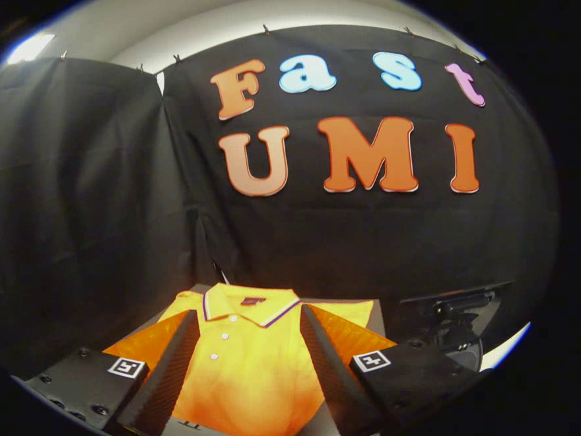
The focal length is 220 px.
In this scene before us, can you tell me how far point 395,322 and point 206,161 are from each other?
1.40m

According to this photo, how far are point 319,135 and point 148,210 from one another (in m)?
0.84

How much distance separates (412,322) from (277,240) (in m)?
0.90

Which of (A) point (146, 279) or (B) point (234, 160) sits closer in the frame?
(A) point (146, 279)

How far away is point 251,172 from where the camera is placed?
0.97 meters

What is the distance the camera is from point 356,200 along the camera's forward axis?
844 mm

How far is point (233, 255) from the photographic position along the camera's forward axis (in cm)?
117.6

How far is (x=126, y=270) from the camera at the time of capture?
691mm

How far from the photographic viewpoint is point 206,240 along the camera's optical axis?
3.673 feet

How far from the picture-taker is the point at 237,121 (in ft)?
2.97

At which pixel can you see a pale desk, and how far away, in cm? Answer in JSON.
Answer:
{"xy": [375, 318], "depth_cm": 31.2}

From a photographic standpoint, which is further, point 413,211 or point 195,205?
point 195,205

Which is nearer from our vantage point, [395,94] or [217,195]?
[395,94]

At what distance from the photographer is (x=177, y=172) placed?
1012 mm

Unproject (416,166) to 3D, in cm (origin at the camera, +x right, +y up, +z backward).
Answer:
(50.3, 22.7, -72.4)

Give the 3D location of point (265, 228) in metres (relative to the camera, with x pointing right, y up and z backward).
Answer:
(-0.122, -0.060, -1.040)

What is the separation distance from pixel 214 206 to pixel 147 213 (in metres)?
0.37

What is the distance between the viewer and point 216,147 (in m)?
0.99
